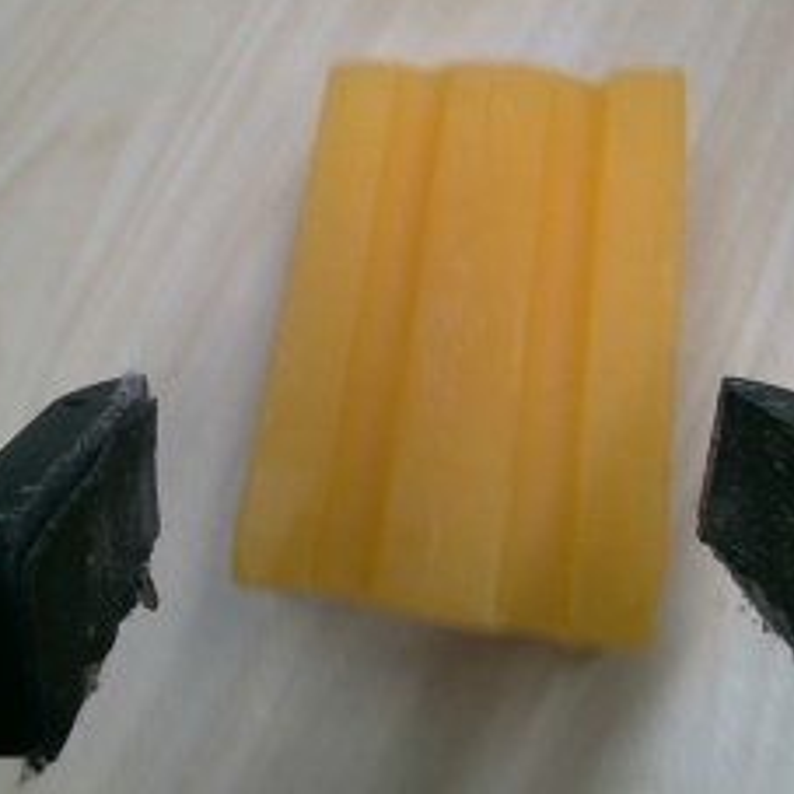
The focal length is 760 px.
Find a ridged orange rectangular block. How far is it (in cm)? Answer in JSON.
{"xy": [480, 344], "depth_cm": 13.1}
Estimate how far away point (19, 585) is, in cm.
6.5
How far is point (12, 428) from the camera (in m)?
0.18
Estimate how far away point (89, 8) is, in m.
0.21
